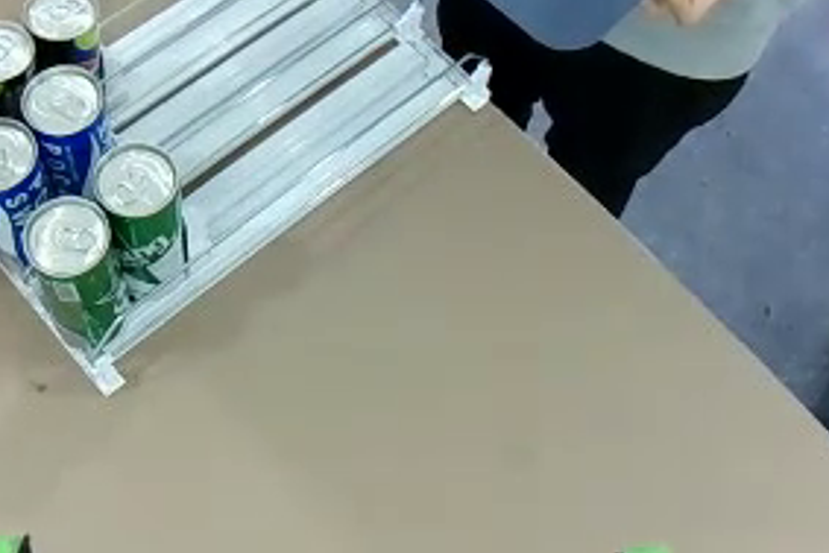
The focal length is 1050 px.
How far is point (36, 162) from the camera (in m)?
0.631
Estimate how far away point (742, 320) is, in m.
1.748
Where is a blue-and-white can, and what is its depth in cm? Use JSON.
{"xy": [1, 168], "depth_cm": 62.0}
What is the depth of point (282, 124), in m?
0.803
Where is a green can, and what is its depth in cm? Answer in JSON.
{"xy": [139, 182], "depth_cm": 62.3}
